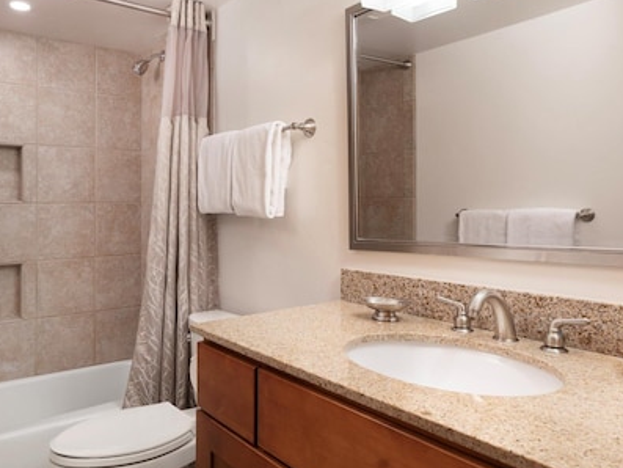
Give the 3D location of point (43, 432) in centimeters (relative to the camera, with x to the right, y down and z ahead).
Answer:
(-113, 83, 185)

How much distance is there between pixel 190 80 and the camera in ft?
6.86

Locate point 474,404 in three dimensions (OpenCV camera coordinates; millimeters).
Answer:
(250, 268, 805)

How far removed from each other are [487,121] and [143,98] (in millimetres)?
2245

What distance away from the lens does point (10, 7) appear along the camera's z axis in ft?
6.62

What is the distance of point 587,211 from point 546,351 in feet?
1.06

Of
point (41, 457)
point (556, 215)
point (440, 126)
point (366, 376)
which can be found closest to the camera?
point (366, 376)

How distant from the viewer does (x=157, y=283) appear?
2.04 meters

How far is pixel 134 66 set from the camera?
2.72m

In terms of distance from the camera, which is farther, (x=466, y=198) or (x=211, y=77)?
(x=211, y=77)

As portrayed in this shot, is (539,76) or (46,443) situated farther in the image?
(46,443)

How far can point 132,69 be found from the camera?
109 inches

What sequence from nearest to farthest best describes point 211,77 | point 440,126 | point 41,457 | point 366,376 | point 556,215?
point 366,376
point 556,215
point 440,126
point 41,457
point 211,77

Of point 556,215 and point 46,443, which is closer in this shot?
point 556,215

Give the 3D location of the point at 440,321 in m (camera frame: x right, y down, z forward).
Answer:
(0.34, 0.24, 1.39)

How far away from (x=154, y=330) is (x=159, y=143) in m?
0.84

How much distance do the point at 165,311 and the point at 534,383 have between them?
1494mm

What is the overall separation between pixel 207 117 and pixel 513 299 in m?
1.56

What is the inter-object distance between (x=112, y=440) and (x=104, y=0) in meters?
1.76

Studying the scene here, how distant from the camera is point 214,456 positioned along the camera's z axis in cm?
116

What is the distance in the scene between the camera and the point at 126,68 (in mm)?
2771

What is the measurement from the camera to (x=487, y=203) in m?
1.32

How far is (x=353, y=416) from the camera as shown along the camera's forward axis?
85cm
